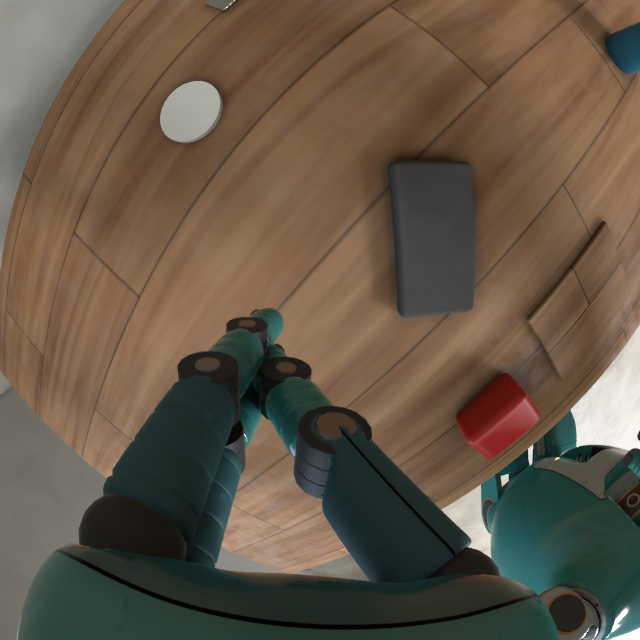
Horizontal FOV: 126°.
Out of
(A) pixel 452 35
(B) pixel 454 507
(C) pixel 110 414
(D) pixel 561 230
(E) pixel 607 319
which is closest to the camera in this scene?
(A) pixel 452 35

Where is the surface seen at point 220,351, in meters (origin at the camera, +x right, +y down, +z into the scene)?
(-0.030, 0.009, 0.084)

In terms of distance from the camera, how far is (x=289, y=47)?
0.563 feet

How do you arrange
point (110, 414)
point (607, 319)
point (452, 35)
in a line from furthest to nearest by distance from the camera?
point (110, 414) → point (607, 319) → point (452, 35)

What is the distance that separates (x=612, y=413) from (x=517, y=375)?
220.7cm

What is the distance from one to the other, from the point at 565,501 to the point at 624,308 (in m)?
0.321

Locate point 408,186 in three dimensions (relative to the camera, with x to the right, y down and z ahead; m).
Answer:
(0.067, -0.102, 0.200)

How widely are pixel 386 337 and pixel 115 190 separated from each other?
11.99 inches

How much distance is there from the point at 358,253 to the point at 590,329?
30.0 cm

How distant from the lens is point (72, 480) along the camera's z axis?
1269 mm

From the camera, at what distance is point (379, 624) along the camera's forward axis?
1.9 centimetres

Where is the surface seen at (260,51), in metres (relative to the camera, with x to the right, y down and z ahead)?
(-0.052, -0.233, 0.173)

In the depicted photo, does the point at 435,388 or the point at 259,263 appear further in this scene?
the point at 435,388

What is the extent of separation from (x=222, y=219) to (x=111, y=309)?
16.9cm

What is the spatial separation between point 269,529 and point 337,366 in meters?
0.352

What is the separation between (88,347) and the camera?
28.7 cm

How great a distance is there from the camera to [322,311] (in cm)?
25.8

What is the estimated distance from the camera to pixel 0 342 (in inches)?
11.88

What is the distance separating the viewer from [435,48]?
6.44 inches

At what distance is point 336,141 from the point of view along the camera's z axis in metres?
0.205

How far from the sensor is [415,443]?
31.3cm

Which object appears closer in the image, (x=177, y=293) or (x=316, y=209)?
(x=316, y=209)

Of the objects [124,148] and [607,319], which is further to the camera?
[607,319]
